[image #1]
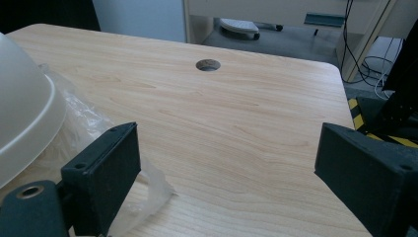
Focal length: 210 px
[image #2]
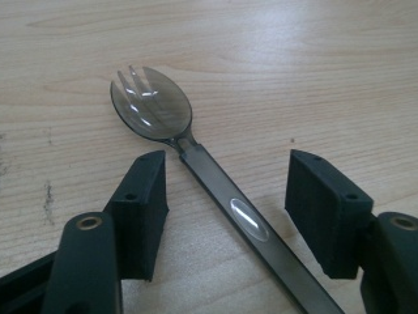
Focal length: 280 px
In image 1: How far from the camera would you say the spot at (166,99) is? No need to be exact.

34 centimeters

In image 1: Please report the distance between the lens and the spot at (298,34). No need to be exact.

191 centimeters

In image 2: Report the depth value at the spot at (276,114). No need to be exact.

14 centimeters

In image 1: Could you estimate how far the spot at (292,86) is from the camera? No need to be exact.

36 centimeters

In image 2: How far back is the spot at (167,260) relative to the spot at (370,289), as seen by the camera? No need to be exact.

4 centimeters

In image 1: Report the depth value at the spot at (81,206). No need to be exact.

6 centimeters

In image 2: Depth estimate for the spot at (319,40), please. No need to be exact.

17 centimeters

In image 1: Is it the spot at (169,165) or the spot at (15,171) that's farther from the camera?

the spot at (169,165)

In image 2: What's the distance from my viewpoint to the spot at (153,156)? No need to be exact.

9 centimeters

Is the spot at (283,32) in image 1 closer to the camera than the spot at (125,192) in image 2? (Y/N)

N

